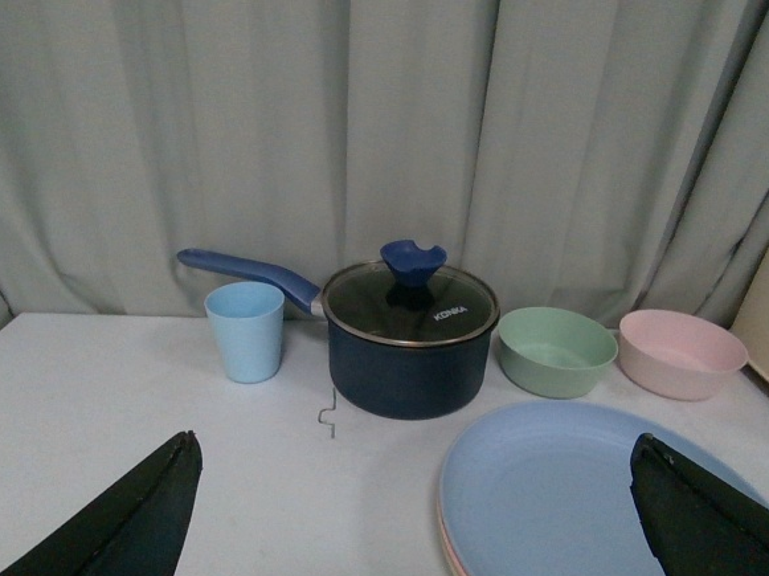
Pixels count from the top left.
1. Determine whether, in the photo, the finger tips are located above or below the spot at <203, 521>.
above
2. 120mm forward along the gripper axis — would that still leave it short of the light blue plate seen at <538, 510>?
yes
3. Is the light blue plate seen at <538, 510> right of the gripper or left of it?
right
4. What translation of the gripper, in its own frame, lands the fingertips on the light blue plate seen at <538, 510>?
128mm to the right, 250mm down, 197mm forward
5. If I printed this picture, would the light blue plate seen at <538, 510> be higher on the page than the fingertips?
no
